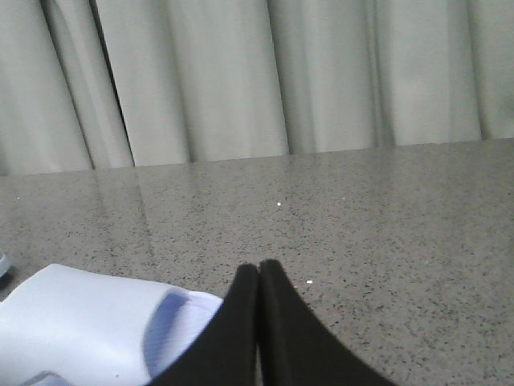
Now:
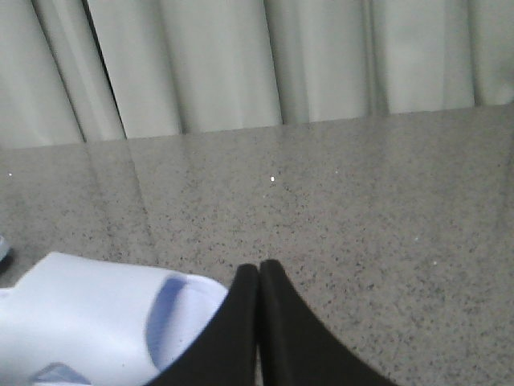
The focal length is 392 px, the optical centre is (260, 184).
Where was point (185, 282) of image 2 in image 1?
[187, 298]
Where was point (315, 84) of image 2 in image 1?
[322, 115]
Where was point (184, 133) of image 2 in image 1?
[192, 161]
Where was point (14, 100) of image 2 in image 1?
[28, 128]
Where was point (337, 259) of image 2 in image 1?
[345, 280]
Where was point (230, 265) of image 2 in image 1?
hidden
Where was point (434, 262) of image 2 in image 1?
[447, 285]
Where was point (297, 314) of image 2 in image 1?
on the gripper
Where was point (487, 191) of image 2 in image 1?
[498, 217]
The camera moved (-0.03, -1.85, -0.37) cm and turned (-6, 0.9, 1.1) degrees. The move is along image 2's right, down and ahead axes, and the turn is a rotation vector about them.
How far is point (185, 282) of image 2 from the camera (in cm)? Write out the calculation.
In image 1: (187, 298)
Lens distortion: small
With the camera's turn undone = (187, 298) rotated by (6, -0.9, -1.1) degrees = (184, 256)
Parallax in y = 256 − 282 = -26 px
Pixels from centre = 256 − 184 = 72 px
Depth = (focal length × move down − pixels from centre × move ahead) / parallax = (392 × (-1.85) − 72 × (-0.37)) / (-26) = (-725.2 − (-26.64)) / (-26) = -698.56 / (-26) = 26.9 cm
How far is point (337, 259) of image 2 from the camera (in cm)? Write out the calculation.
In image 1: (345, 280)
Lens distortion: small
With the camera's turn undone = (345, 280) rotated by (6, -0.9, -1.1) degrees = (338, 236)
Parallax in y = 236 − 259 = -23 px
Pixels from centre = 236 − 184 = 52 px
Depth = (focal length × move down − pixels from centre × move ahead) / parallax = (392 × (-1.85) − 52 × (-0.37)) / (-23) = (-725.2 − (-19.24)) / (-23) = -705.96 / (-23) = 30.7 cm
